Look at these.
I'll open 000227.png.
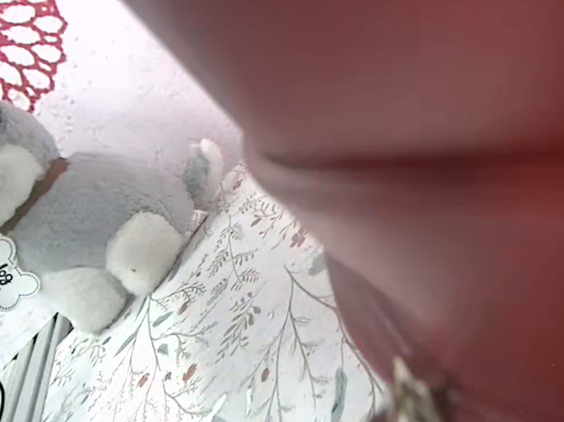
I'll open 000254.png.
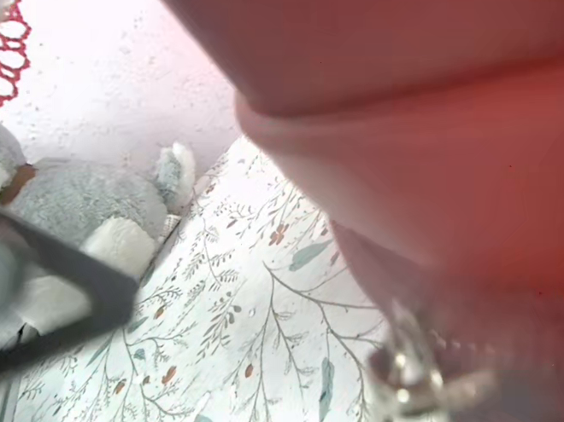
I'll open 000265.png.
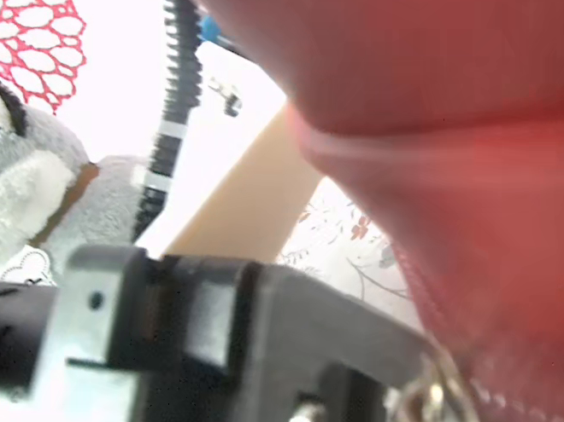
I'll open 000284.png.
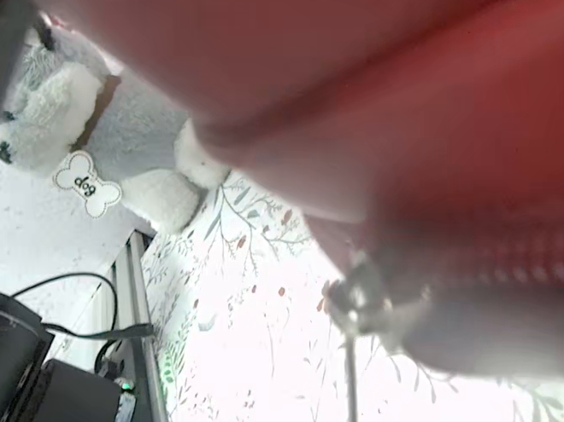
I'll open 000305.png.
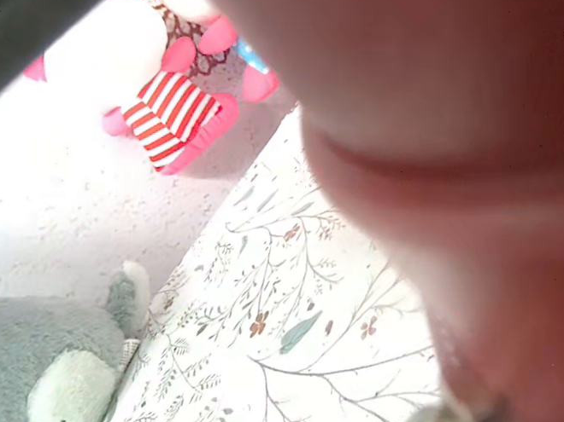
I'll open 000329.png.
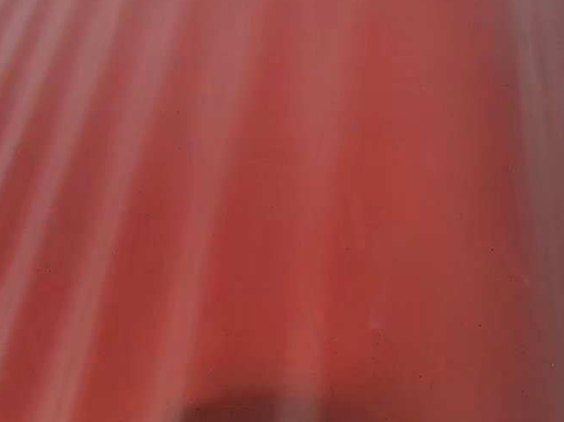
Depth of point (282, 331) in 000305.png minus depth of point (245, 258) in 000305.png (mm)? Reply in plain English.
Something like -114 mm.
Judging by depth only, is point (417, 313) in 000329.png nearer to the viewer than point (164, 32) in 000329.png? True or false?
true
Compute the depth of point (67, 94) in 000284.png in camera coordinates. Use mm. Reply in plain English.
About 491 mm.
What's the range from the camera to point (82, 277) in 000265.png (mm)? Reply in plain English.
That's 118 mm.
